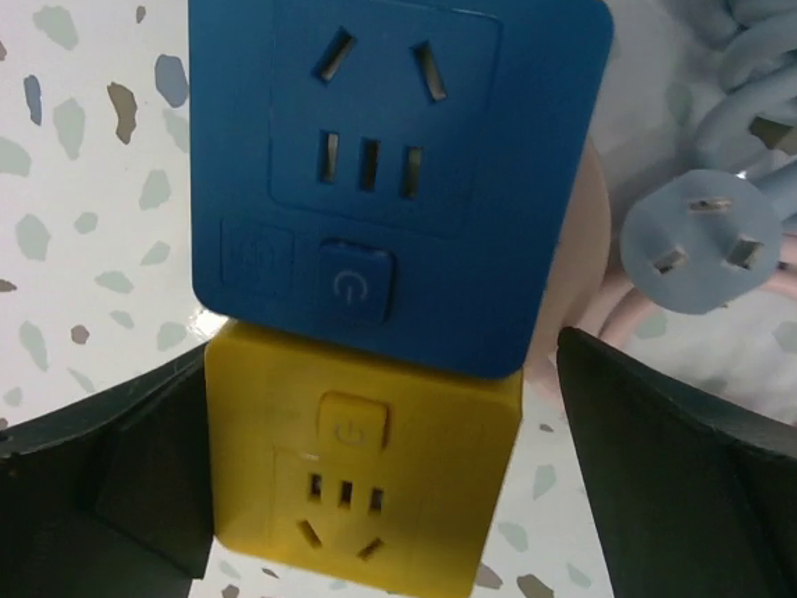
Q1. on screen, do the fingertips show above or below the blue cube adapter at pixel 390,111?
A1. Below

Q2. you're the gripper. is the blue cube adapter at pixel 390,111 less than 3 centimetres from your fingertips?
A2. No

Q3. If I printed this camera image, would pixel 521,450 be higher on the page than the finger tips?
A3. No

